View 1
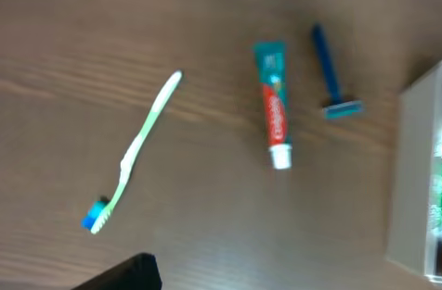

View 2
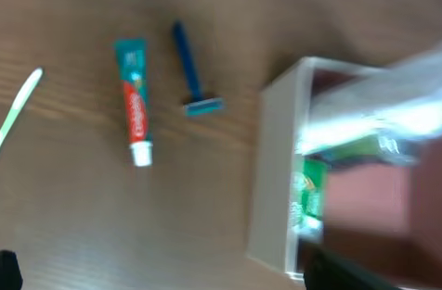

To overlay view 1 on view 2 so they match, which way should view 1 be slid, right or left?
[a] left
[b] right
[a] left
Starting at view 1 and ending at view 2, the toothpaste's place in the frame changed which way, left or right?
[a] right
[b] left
[b] left
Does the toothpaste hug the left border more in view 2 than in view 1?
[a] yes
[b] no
[a] yes
